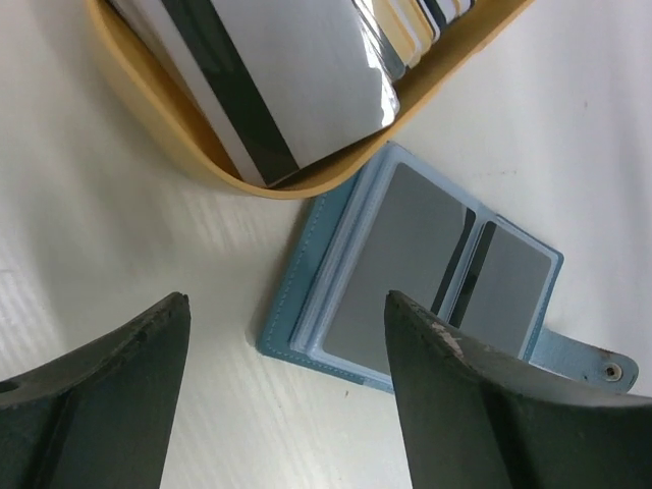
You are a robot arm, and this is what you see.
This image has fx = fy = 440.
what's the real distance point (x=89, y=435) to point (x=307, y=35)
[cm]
roughly 11.8 centimetres
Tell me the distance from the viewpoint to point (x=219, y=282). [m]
roughly 0.167 metres
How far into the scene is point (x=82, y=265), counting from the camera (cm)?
roughly 14.3 centimetres
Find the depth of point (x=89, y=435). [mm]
roughly 70 millimetres
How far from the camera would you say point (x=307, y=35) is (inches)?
roughly 5.2 inches
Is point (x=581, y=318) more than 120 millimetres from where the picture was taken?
yes
